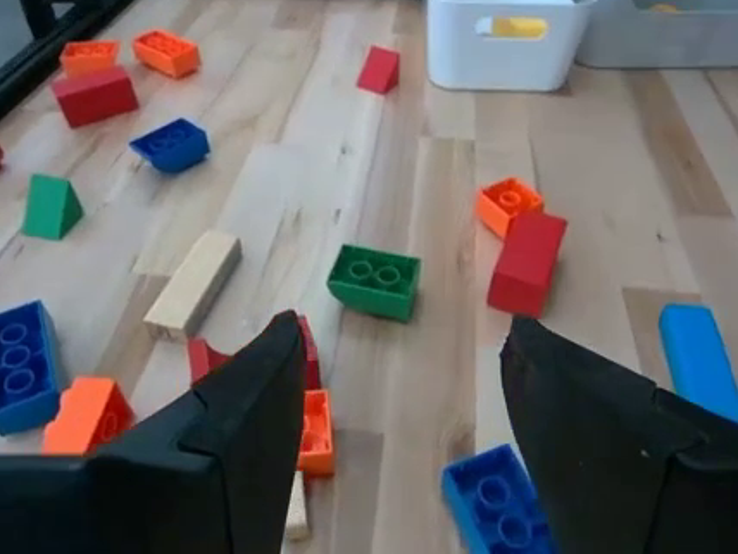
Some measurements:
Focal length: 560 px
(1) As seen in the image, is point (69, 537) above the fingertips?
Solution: No.
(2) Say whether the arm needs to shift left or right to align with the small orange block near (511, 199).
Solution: Right.
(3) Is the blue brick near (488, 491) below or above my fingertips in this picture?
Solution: Below.
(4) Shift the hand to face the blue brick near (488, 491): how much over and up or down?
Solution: Right 4.8 cm, down 11.9 cm.
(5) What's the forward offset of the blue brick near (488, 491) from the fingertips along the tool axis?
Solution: 8.8 cm.
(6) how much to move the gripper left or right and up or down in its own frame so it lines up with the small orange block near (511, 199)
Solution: Right 9.4 cm, down 3.9 cm.
